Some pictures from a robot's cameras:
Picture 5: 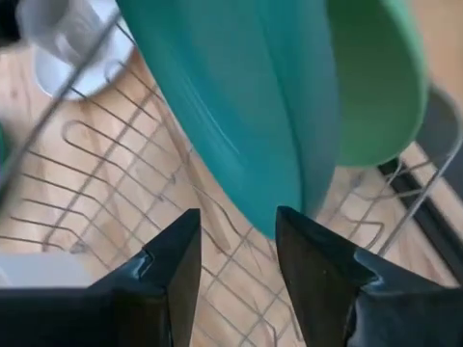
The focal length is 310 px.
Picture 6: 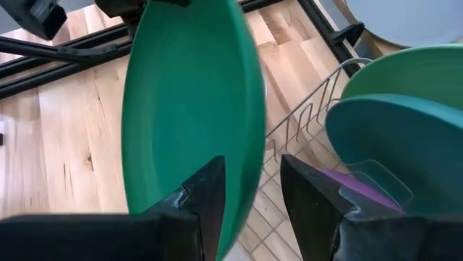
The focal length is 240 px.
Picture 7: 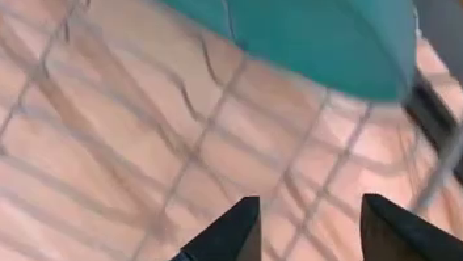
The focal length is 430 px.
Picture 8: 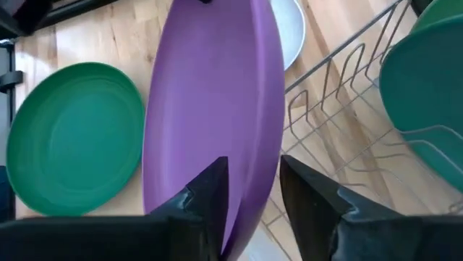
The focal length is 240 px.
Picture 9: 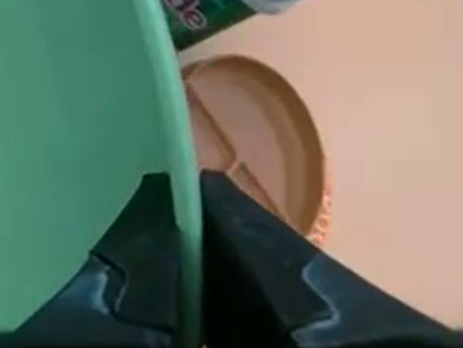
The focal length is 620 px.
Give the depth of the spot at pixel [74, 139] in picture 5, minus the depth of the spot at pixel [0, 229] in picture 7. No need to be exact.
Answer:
17cm.
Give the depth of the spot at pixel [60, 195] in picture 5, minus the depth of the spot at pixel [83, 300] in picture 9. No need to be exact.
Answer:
40cm.
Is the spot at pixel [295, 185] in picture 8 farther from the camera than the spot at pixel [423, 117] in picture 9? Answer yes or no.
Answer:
No.
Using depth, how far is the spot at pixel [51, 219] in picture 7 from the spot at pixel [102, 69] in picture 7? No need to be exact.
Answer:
11cm.
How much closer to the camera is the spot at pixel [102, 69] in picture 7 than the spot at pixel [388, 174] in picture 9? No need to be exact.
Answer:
45cm.
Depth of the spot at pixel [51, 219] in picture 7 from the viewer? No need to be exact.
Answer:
32cm.
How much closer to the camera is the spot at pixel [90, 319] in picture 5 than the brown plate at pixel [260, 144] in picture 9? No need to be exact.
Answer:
56cm.
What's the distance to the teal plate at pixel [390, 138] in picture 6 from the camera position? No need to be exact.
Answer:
29cm.
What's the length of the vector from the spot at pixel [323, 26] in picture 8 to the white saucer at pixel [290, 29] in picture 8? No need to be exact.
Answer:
6cm.
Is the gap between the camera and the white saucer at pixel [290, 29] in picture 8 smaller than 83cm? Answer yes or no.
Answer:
Yes.
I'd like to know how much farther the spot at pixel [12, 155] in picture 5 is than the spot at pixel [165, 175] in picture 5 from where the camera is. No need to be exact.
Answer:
8cm.
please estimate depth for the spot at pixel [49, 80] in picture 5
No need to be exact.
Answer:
51cm.
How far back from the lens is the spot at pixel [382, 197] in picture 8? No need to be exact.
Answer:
32cm.
